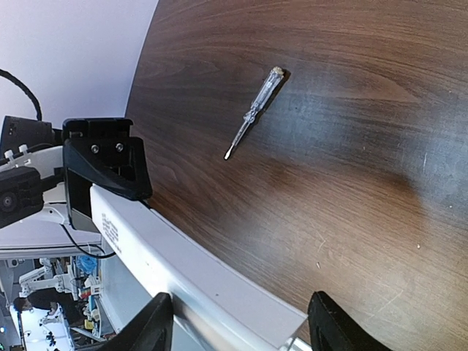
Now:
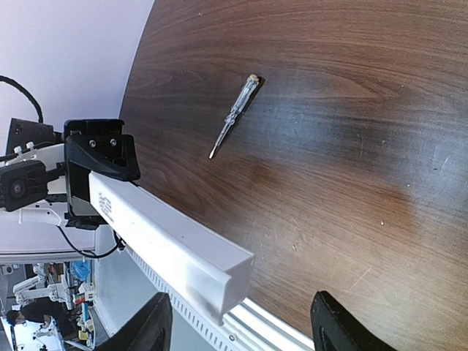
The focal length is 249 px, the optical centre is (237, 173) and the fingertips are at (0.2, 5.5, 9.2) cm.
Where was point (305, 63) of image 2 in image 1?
[338, 57]
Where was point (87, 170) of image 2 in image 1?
[88, 182]
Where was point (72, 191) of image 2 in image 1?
[71, 203]
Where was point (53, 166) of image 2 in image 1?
[49, 172]
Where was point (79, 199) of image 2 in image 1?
[79, 213]
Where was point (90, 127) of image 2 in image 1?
[92, 128]
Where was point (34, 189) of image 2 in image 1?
[28, 202]
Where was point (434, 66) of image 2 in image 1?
out of view
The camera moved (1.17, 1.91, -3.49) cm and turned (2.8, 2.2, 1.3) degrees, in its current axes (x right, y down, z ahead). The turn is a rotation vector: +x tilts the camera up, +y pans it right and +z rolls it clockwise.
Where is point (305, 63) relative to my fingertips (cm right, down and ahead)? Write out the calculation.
Match in image 1: (338, 57)
Lens distortion: too large to triangulate
Depth ≈ 26.1 cm
Right of the camera ≈ 7.8 cm
Down from the camera ≈ -12.7 cm
From the fingertips = (right, down, depth) − fingertips = (7.8, -12.7, 26.1) − (0.2, 5.5, 9.2) = (7.6, -18.2, 16.9) cm
Between the fingers? no
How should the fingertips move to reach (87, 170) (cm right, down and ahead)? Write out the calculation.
Match in image 1: (88, 182)
Lens distortion: large, but it mostly cancels out here
Corrected for the turn = (88, 182) rotated by (-2.8, -2.2, -1.3) degrees = (75, 198)
Shift in y = 198 − 170 = 28 px
Pixels from centre = 198 − 173 = 25 px
Depth = (focal length × move down − pixels from centre × move ahead) / shift = (249 × 1.91 − 25 × (-3.49)) / 28 = (475.59 − (-87.25)) / 28 = 562.84 / 28 = 20.1 cm
Right of the camera ≈ -13.9 cm
Down from the camera ≈ -0.3 cm
From the fingertips = (right, down, depth) − fingertips = (-13.9, -0.3, 20.1) − (0.2, 5.5, 9.2) = (-14.1, -5.8, 10.9) cm
Between the fingers? no
